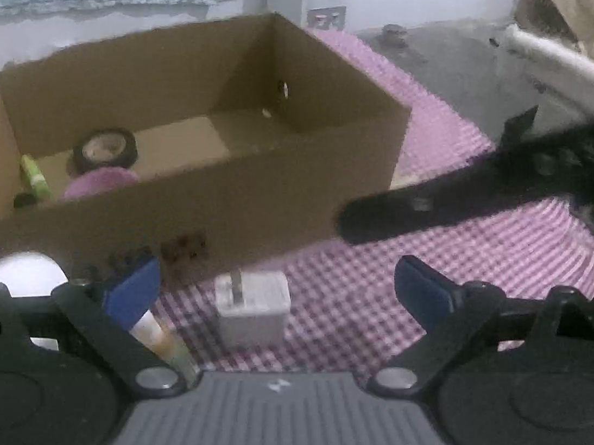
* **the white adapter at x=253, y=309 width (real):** 2 inches
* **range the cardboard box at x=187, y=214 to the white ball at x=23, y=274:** 4 inches
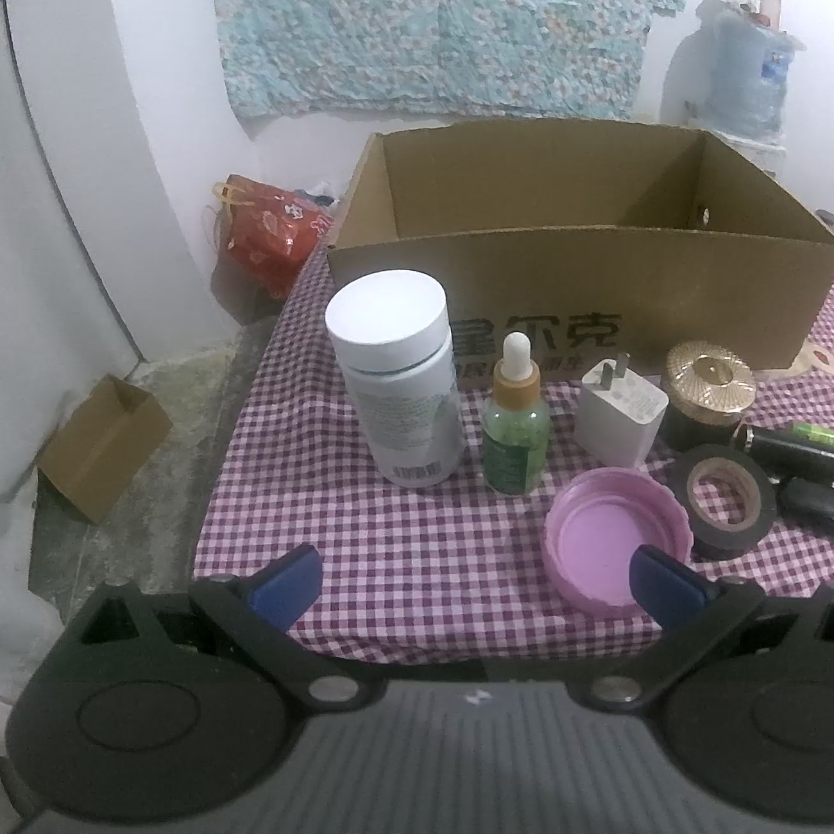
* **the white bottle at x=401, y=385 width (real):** 2 inches
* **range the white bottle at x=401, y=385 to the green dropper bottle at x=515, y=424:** 2 inches
